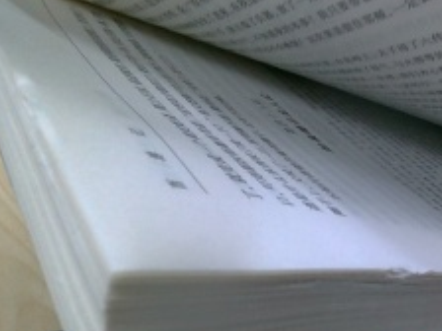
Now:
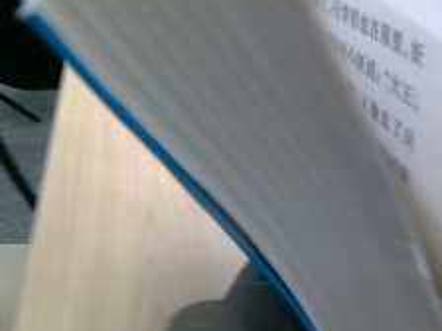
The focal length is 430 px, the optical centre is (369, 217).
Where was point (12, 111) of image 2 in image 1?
out of view
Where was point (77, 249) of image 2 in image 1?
out of view
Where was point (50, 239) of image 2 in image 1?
out of view
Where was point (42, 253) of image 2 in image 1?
out of view
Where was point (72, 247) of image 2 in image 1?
out of view
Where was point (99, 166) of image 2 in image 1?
out of view
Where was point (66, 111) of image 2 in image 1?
out of view
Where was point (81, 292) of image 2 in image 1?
out of view
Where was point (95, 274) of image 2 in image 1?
out of view
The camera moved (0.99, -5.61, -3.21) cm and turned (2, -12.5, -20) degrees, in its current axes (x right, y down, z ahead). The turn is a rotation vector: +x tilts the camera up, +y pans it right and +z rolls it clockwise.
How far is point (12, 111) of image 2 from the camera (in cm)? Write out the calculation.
Same point in image 1: out of view, so can't triangulate
Depth by eye ≈ 147.5 cm
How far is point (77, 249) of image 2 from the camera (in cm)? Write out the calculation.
Same point in image 1: out of view, so can't triangulate
Depth by eye ≈ 28.0 cm
